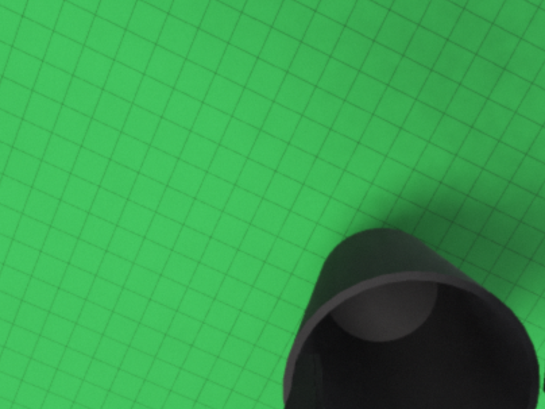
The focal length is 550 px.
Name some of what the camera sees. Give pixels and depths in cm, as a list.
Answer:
- cup (409,358): 25.4 cm

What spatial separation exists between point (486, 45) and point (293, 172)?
0.10 metres

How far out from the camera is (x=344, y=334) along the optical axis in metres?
0.27

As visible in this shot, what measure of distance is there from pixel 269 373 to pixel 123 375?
75mm

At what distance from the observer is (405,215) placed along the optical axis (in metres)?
0.26

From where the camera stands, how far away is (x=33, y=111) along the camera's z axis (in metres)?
0.26

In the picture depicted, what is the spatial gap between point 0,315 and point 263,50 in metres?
0.18

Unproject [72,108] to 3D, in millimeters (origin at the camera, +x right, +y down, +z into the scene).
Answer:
(-90, -43, 255)

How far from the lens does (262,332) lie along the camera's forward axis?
0.912 feet

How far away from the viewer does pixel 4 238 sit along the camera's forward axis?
0.27 m

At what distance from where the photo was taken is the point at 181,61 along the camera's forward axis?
246mm

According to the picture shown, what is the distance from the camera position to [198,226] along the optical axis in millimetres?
266

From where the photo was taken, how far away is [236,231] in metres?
0.27

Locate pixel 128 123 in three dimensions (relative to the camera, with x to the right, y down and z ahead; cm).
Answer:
(-6.5, -3.7, 25.5)
